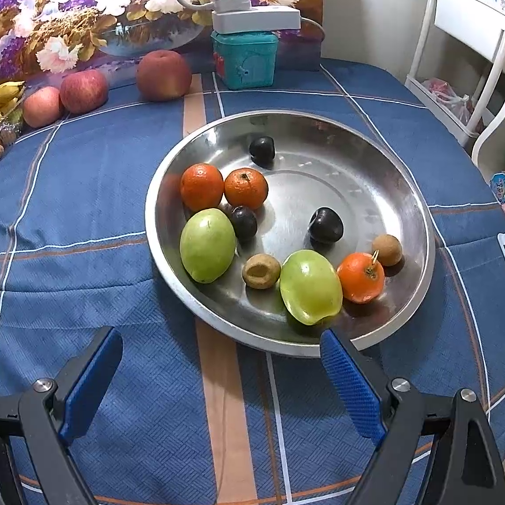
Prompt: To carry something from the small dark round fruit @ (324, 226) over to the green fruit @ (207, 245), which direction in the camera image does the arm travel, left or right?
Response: Left

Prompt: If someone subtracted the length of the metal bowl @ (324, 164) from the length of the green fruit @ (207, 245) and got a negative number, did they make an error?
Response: No

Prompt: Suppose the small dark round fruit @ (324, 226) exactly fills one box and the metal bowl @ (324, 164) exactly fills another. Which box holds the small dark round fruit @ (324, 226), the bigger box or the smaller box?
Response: The smaller box

